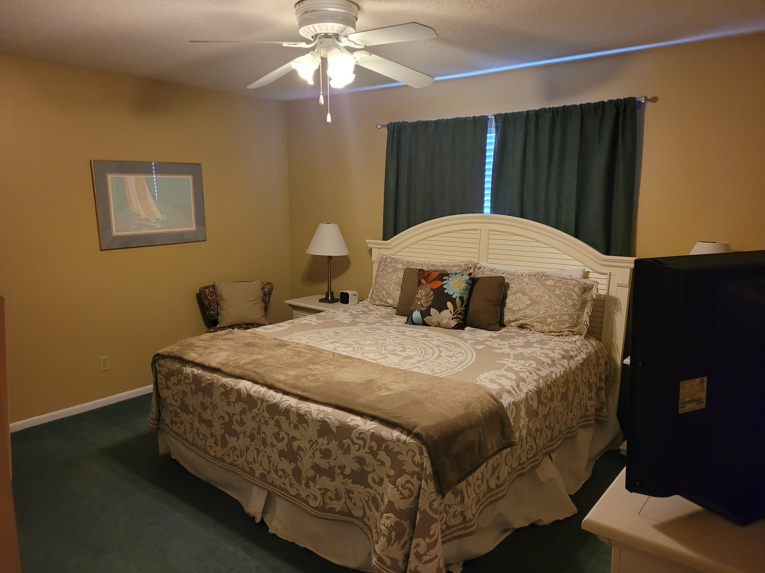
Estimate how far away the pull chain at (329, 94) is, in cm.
276.3
